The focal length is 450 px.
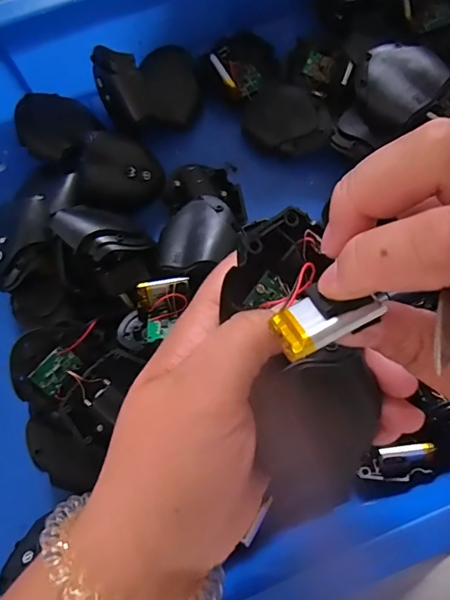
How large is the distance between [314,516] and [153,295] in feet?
0.543

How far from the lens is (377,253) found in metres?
0.111

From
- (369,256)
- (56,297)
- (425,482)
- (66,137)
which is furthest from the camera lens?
(66,137)

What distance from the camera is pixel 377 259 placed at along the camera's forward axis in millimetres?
110

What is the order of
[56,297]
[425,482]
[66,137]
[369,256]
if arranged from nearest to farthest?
[369,256] < [425,482] < [56,297] < [66,137]

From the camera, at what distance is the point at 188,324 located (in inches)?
6.53

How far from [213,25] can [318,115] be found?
10.8cm

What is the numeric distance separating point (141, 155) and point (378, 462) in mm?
248

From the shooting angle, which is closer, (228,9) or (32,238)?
(32,238)

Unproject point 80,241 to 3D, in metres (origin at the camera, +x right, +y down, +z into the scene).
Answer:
(-0.086, -0.035, 0.268)

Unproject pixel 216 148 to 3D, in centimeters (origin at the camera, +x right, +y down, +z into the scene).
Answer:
(-0.7, -11.5, 34.1)

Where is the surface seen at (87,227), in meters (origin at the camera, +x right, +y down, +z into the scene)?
(-0.083, -0.044, 0.273)

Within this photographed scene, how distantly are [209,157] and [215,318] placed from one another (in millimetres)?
209

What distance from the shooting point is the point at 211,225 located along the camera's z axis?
0.279 m

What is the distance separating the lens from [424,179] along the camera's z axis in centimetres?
11.0

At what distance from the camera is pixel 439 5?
341 mm

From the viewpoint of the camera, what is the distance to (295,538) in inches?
10.35

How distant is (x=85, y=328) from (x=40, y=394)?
0.044 meters

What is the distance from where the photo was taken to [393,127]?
11.76 inches

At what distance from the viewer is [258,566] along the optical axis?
0.254m

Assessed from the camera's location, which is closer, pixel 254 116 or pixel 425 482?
pixel 425 482

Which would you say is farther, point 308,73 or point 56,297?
point 308,73
